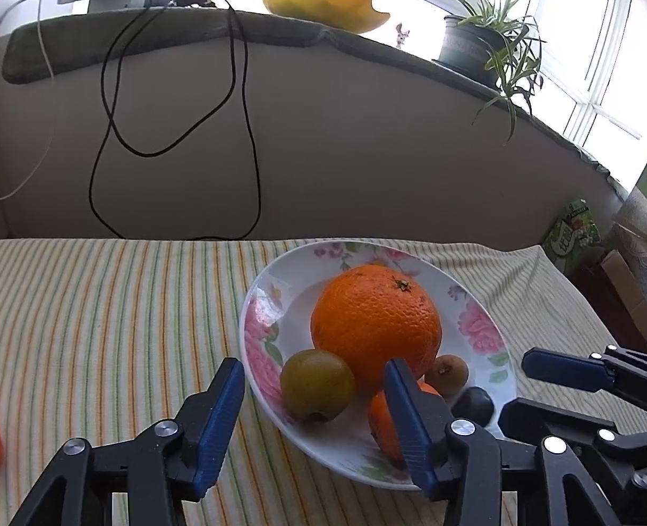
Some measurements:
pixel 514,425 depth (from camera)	11.3 cm
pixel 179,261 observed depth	22.8 cm
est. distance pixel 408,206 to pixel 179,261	42.6 cm
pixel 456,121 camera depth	46.5 cm
